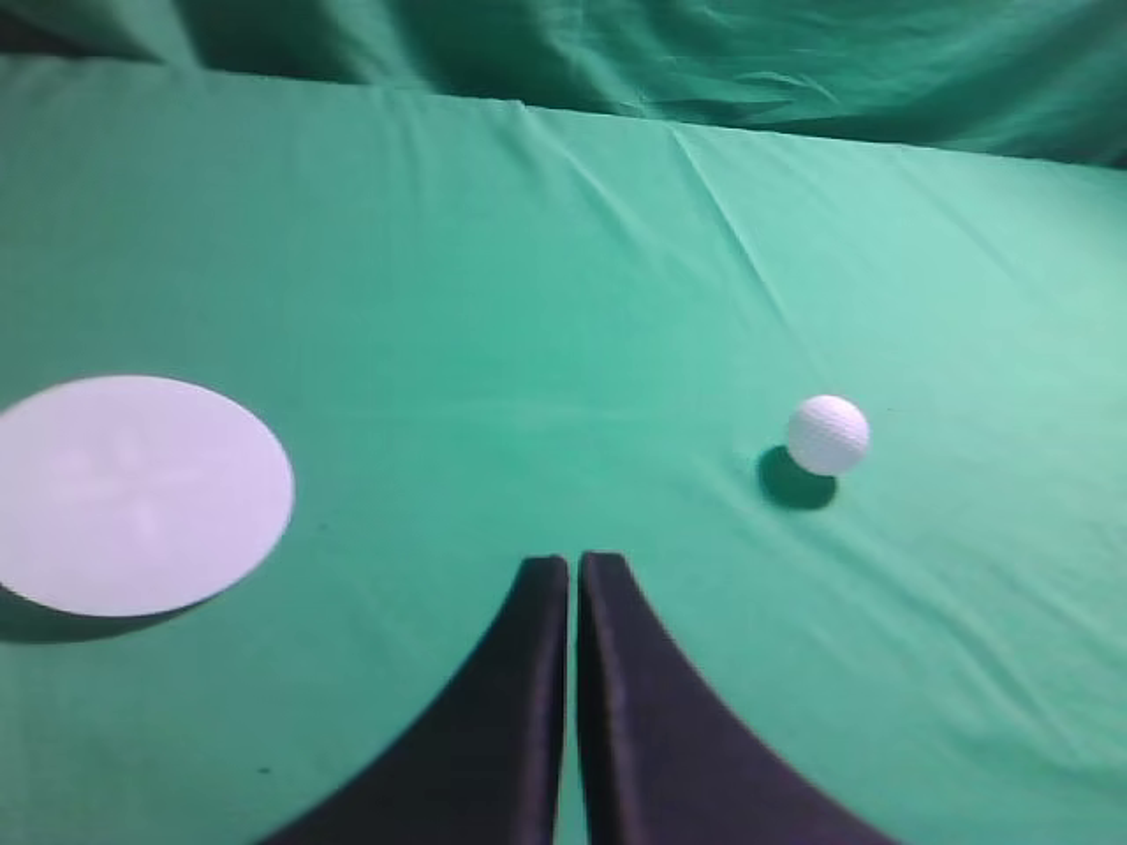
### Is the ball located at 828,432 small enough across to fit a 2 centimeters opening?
No.

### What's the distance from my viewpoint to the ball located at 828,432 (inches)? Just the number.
16.7

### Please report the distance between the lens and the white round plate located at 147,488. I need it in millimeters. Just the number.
348

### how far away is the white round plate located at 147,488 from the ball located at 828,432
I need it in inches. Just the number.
12.0

